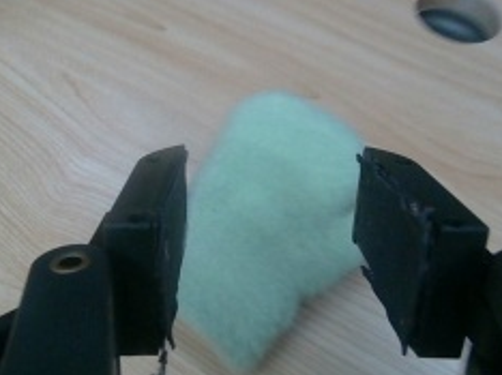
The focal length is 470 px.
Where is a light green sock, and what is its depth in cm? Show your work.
Position in the image: (273, 251)
Opposite edges: (205, 163), (328, 286)
Span in the image = √((328 - 205)² + (286 - 163)²) = 174 px
Physical span ≈ 7.1 cm
Depth = focal length · physical span / span in the image = 470 · 7.1 / 174 = 19.2 cm
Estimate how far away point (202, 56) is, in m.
0.26
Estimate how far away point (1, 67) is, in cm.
25.5
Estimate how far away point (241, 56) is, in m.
0.26
